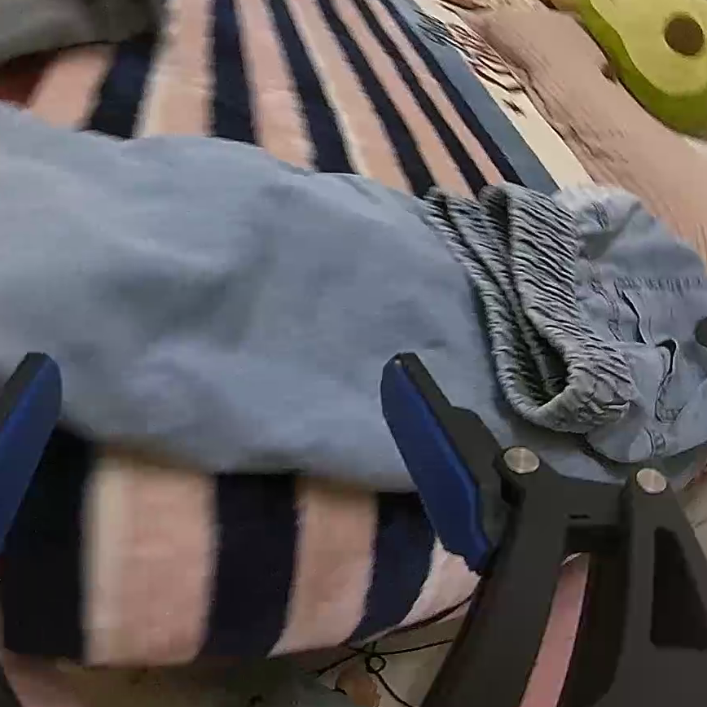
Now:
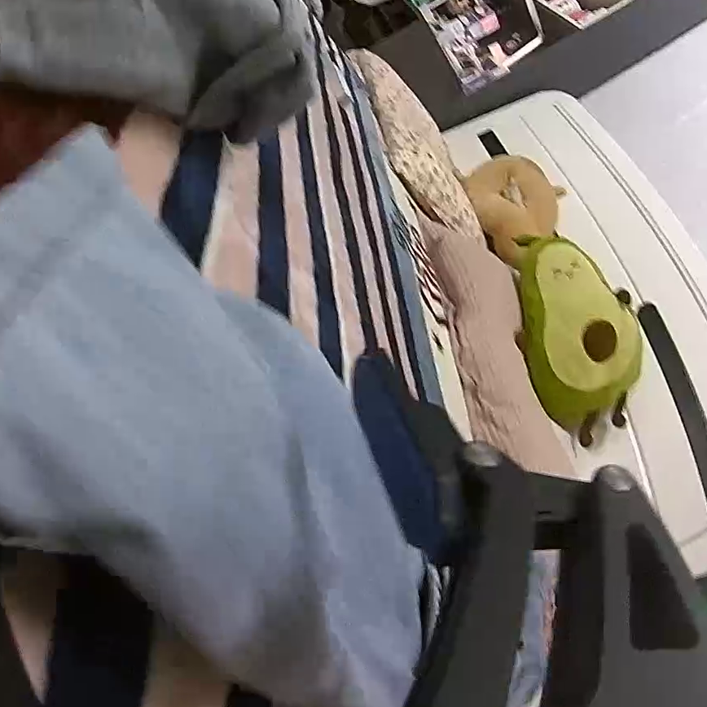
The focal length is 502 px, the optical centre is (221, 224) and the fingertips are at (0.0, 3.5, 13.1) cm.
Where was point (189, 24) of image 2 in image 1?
out of view
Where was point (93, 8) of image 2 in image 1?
out of view
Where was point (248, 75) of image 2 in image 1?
out of view
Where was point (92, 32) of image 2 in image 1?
out of view
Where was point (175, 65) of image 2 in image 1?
[52, 9]
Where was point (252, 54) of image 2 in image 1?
out of view
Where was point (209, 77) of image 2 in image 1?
[91, 0]
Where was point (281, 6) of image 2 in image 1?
out of view
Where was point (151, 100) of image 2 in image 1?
[63, 39]
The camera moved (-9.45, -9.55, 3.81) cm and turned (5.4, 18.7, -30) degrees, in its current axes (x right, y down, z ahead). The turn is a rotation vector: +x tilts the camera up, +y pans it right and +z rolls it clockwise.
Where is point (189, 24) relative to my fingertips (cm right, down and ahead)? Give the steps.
Match in image 1: out of view, so can't triangulate
Depth by eye: about 21.3 cm
Right of the camera: about -1.4 cm
Down from the camera: about -9.0 cm
From the fingertips = (right, down, depth) - fingertips = (-1.4, -9.0, 21.3) - (0.0, 3.5, 13.1) = (-1.4, -12.5, 8.2) cm
Between the fingers? no
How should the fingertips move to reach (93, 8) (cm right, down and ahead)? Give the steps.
Match in image 1: out of view, so can't triangulate
Depth by eye: about 17.6 cm
Right of the camera: about -4.9 cm
Down from the camera: about -8.3 cm
From the fingertips = (right, down, depth) - fingertips = (-4.9, -8.3, 17.6) - (0.0, 3.5, 13.1) = (-4.9, -11.8, 4.5) cm
Between the fingers? no
